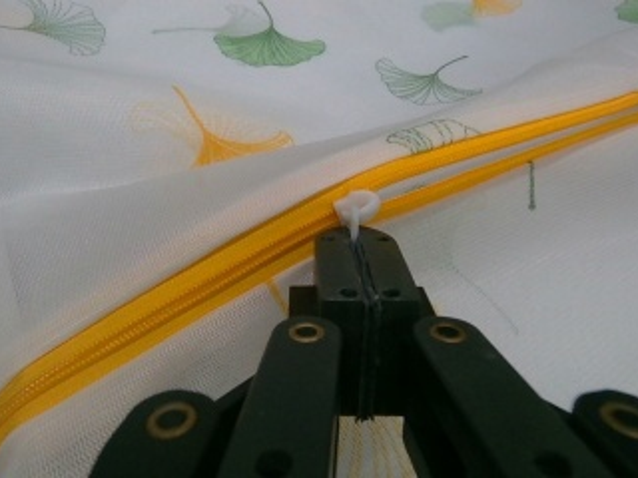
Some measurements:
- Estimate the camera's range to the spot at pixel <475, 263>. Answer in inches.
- Around 5.9 in.
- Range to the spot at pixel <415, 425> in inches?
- 3.0 in, roughly.
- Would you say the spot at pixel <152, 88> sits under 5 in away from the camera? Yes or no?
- No
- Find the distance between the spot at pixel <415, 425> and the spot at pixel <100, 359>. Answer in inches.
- Looks like 2.7 in.
